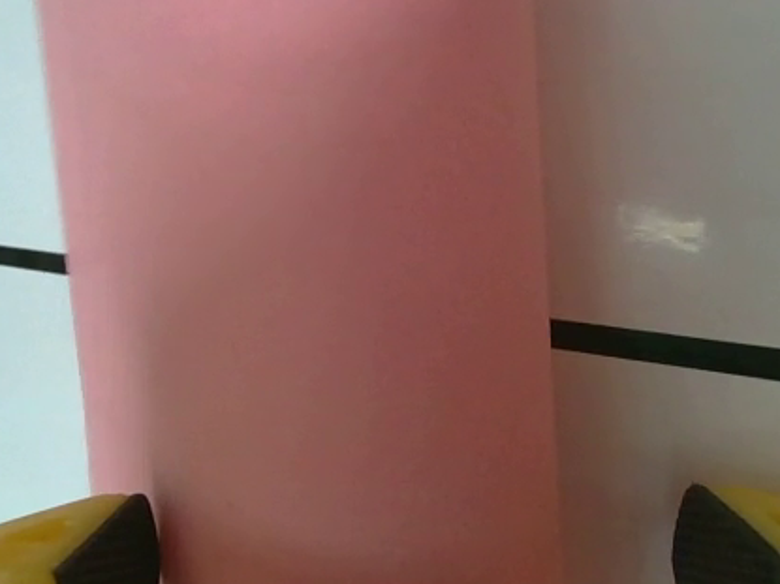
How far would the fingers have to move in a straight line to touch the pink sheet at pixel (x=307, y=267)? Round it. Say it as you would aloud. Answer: Four centimetres.
